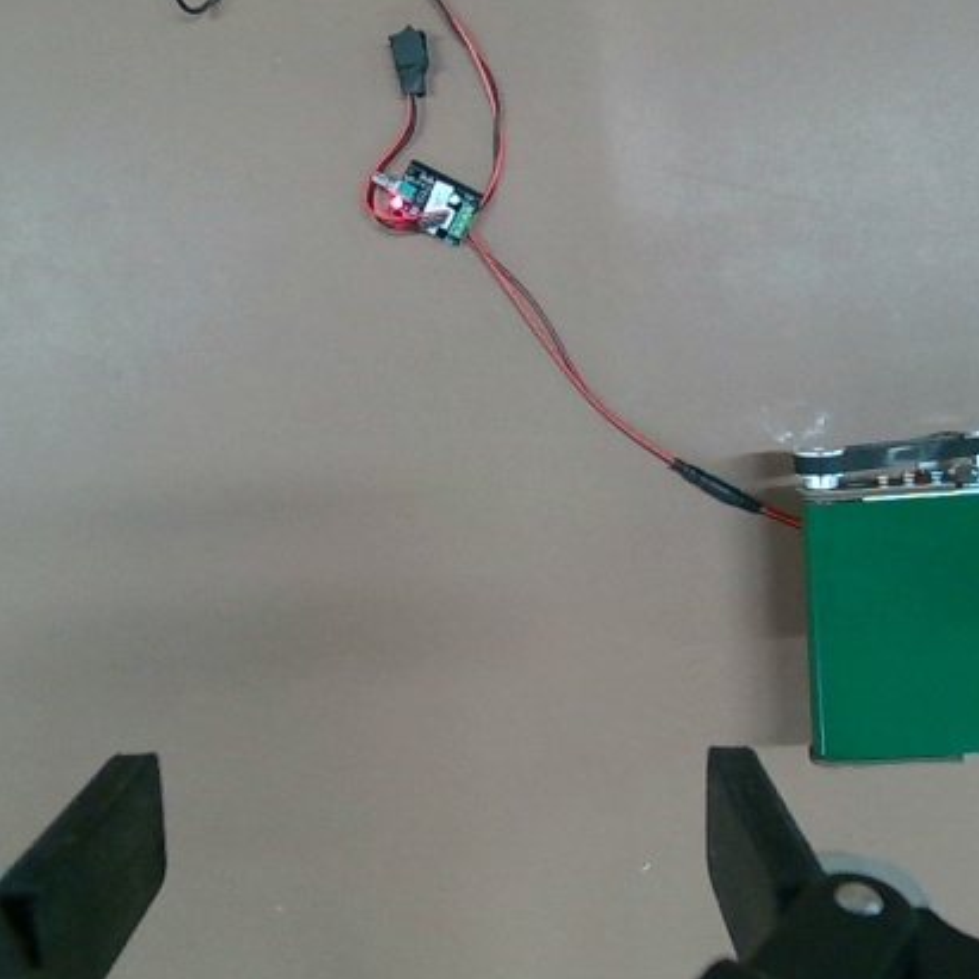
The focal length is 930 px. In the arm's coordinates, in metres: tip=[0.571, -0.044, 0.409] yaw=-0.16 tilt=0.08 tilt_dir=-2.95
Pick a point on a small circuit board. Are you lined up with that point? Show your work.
Small circuit board: at (427, 203)
Spot straight below the gripper: (532, 444)
Gap right in the picture ≈ -0.061 m
Gap up in the picture ≈ 0.148 m
Picture right, in the arm's axes = (cos(yaw), sin(yaw)) = (cos(-0.16), sin(-0.16)) = (0.987, -0.159)
Picture up, in the arm's axes = (-sin(yaw), cos(yaw)) = (0.159, 0.987)
Move = gap right × picture right + gap up × picture up = -0.061 × (0.987, -0.159) + 0.148 × (0.159, 0.987) = (-0.037, 0.156) m
Goal = tip + move = (0.571, -0.044) + (-0.037, 0.156) = (0.534, 0.112) m
Distance to move = √((-0.037)² + 0.156²) = 0.160 m
Lined up (within 0.02 m)? 0.160 ≥ 0.02, so no
